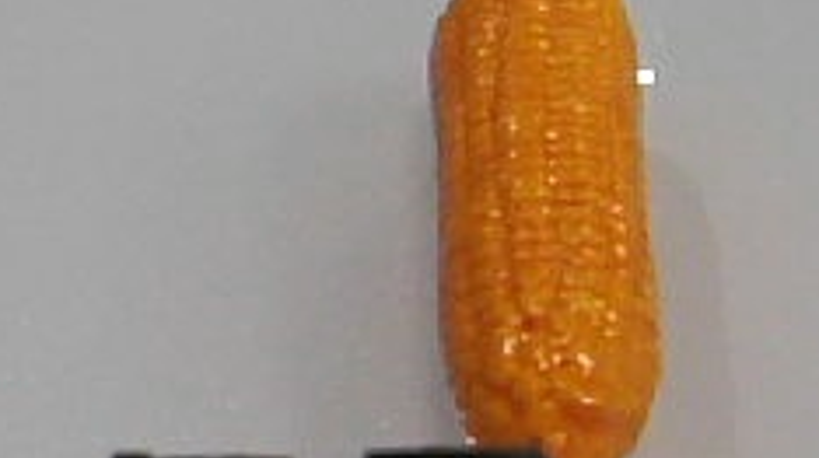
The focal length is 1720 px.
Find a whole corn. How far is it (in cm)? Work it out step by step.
Pixel: (551, 211)
Opposite edges: (439, 226), (649, 218)
Span in pixels = √((649 - 439)² + (226 - 218)²) = 210 px
Actual span ≈ 3.8 cm
Depth = focal length · actual span / span in pixels = 1720 · 3.8 / 210 = 31.1 cm
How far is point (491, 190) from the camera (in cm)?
31.4
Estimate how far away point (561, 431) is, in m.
0.284
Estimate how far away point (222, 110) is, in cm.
41.6
